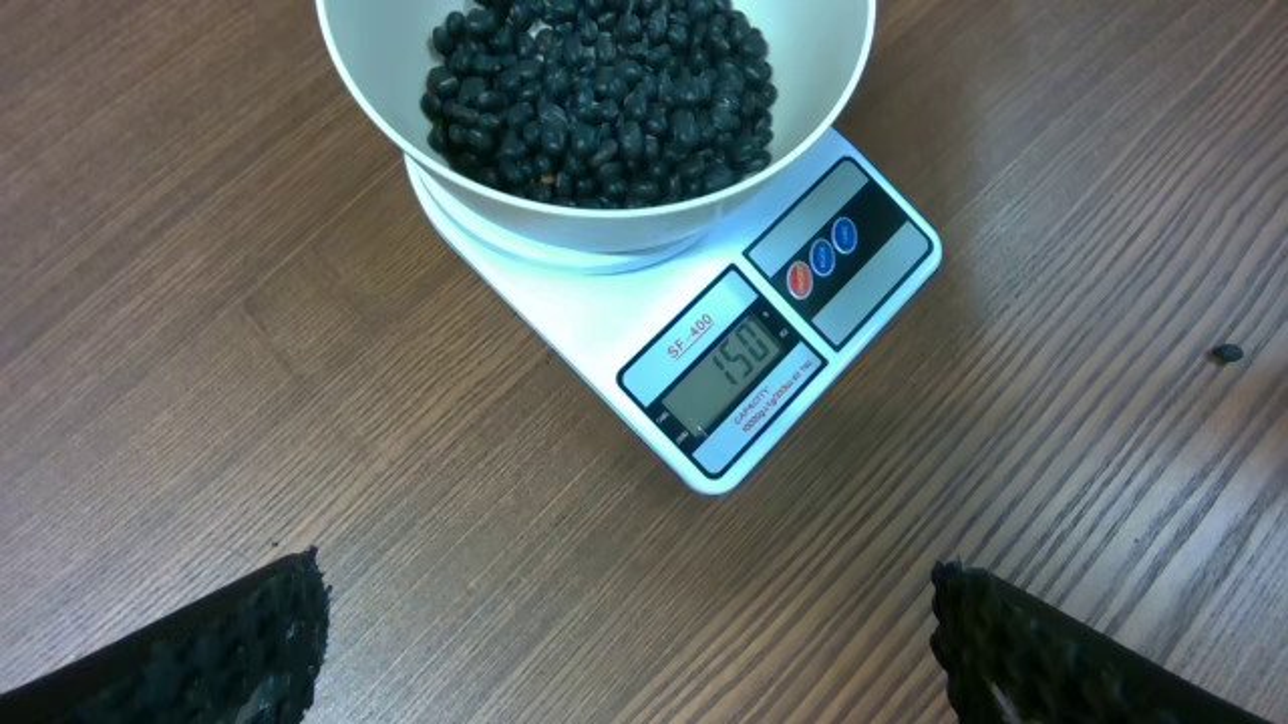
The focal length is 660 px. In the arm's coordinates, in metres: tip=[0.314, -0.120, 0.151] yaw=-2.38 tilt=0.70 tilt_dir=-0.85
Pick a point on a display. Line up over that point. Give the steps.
Display: at (745, 354)
Going straight down, the gripper lands at: (625, 553)
Offset right in the image ≈ 0.045 m
Offset up in the image ≈ 0.076 m
Image right, in the arm's axes = (cos(yaw), sin(yaw)) = (cos(-2.38), sin(-2.38)) = (-0.724, -0.690)
Image up, in the arm's axes = (-sin(yaw), cos(yaw)) = (0.690, -0.724)
Move = offset right × image right + offset up × image up = 0.045 × (-0.724, -0.690) + 0.076 × (0.690, -0.724) = (0.020, -0.086) m
New position = tip + move = (0.314, -0.120) + (0.020, -0.086) = (0.334, -0.206) m
Distance to move = √(0.020² + (-0.086)²) = 0.088 m
Lined up already (within 0.02 m)? 0.088 ≥ 0.02, so no
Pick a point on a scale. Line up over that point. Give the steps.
Scale: at (709, 328)
Going straight down, the gripper lands at: (625, 553)
Offset right in the image ≈ 0.030 m
Offset up in the image ≈ 0.086 m
Image right, in the arm's axes = (cos(yaw), sin(yaw)) = (cos(-2.38), sin(-2.38)) = (-0.724, -0.690)
Image up, in the arm's axes = (-sin(yaw), cos(yaw)) = (0.690, -0.724)
Move = offset right × image right + offset up × image up = 0.030 × (-0.724, -0.690) + 0.086 × (0.690, -0.724) = (0.038, -0.083) m
New position = tip + move = (0.314, -0.120) + (0.038, -0.083) = (0.352, -0.203) m
Distance to move = √(0.038² + (-0.083)²) = 0.091 m
Lined up already (within 0.02 m)? 0.091 ≥ 0.02, so no
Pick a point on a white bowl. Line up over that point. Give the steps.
White bowl: at (816, 31)
Going straight down, the gripper lands at: (625, 553)
Offset right in the image ≈ 0.062 m
Offset up in the image ≈ 0.178 m
Image right, in the arm's axes = (cos(yaw), sin(yaw)) = (cos(-2.38), sin(-2.38)) = (-0.724, -0.690)
Image up, in the arm's axes = (-sin(yaw), cos(yaw)) = (0.690, -0.724)
Move = offset right × image right + offset up × image up = 0.062 × (-0.724, -0.690) + 0.178 × (0.690, -0.724) = (0.078, -0.172) m
New position = tip + move = (0.314, -0.120) + (0.078, -0.172) = (0.392, -0.292) m
Distance to move = √(0.078² + (-0.172)²) = 0.189 m
Lined up already (within 0.02 m)? 0.189 ≥ 0.02, so no
